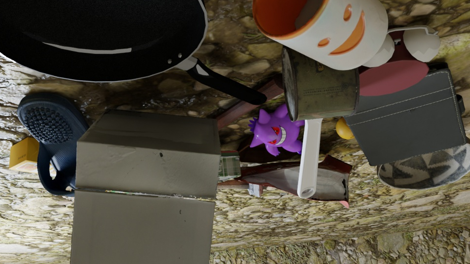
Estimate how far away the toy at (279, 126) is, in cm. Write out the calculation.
Edge pixels: (248, 125), (304, 124)
Real size ~ 9.0 cm
Size in the image = sqrt((304 - 248)**2 + (125 - 124)**2) = 56 px
Focal length ~ 450 px
Distance = focal length * real size / size in the image = 450 * 9.0 / 56 = 72.3 cm
